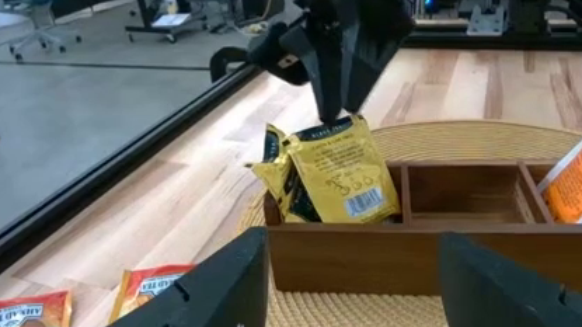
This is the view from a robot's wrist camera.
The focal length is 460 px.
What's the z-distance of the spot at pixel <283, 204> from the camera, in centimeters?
Maybe 26.4cm.
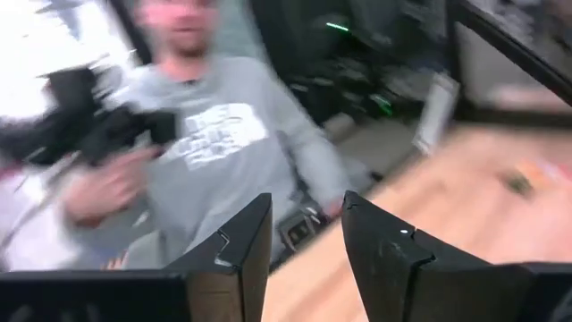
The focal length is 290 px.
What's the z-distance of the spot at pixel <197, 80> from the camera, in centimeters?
Maybe 52.2cm.
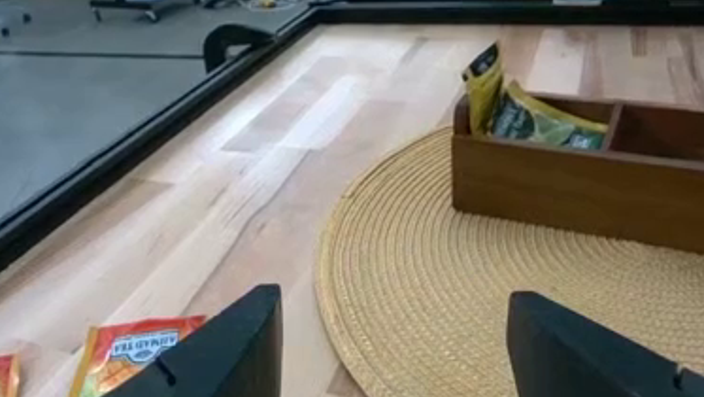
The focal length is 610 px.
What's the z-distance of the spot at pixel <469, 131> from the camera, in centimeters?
Maybe 36.0cm.
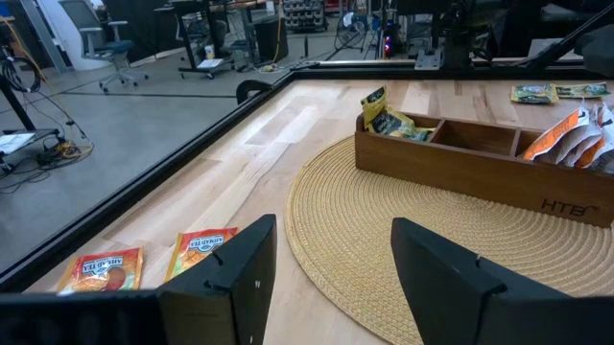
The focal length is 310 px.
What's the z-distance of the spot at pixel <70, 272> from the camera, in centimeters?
Maybe 26.8cm.
